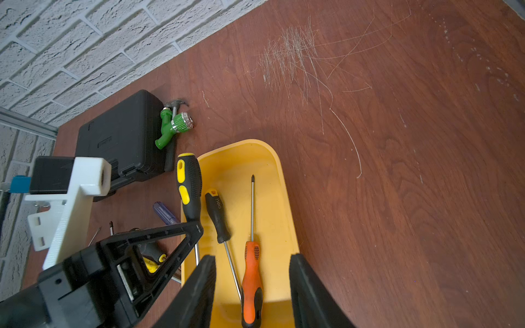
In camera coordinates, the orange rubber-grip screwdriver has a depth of 26.1 centimeters.
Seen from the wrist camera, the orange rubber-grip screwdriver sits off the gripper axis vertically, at 17.7 centimeters down.
